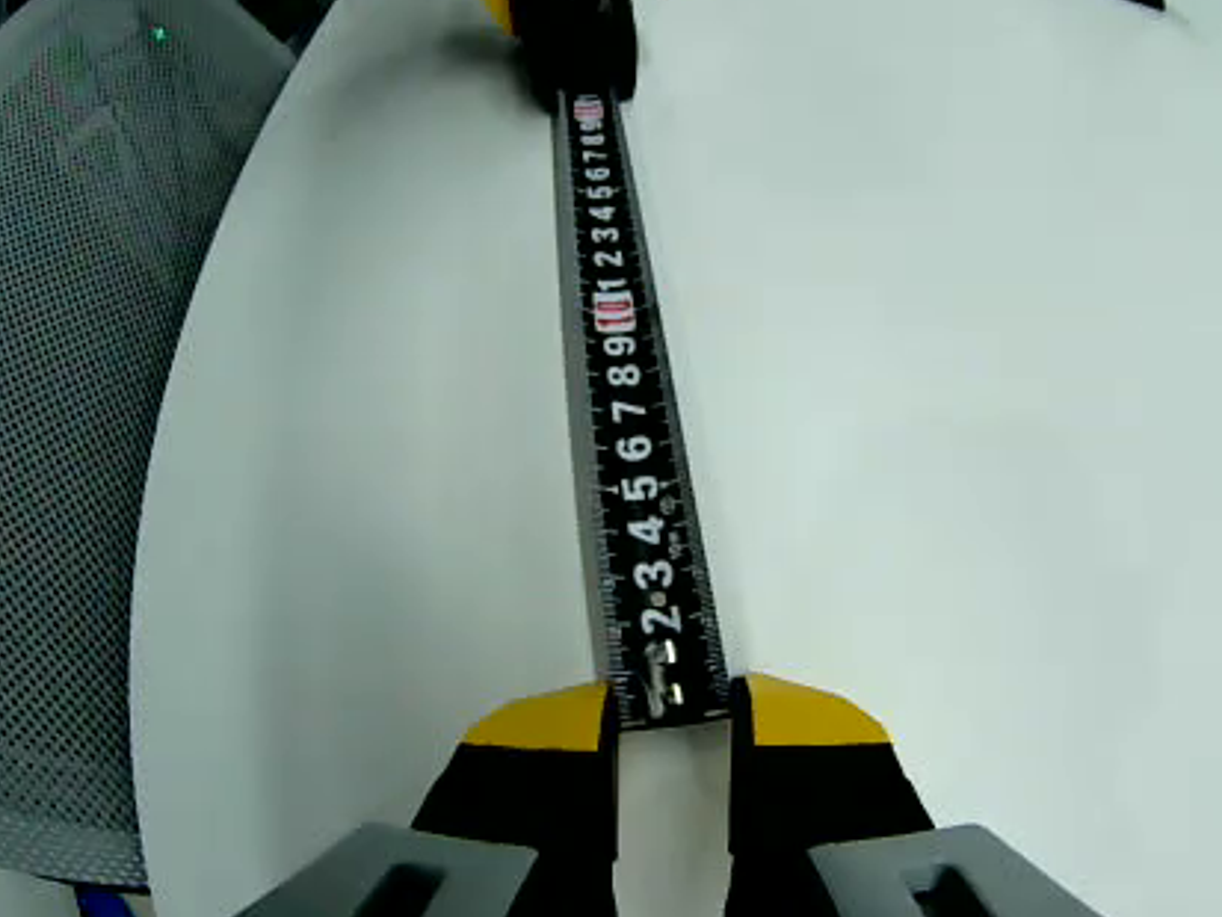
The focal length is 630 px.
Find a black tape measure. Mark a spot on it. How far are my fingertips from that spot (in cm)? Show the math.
Where the fingertips would meet: pixel (693, 657), depth ≈ 12.5 cm
Black tape measure: pixel (664, 664), depth ≈ 11.6 cm
Forward = object depth − fingertip depth = 11.6 − 12.5 = -0.9 cm
Right of the fingertips ≈ -0.6 cm
Down from the fingertips ≈ -0.3 cm
Total distance = √(forward² + right² + down²) = √((-0.9)² + (-0.6)² + (-0.3)²) = 1.1 cm
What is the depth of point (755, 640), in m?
0.13
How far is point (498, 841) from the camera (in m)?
0.06
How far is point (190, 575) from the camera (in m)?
0.14
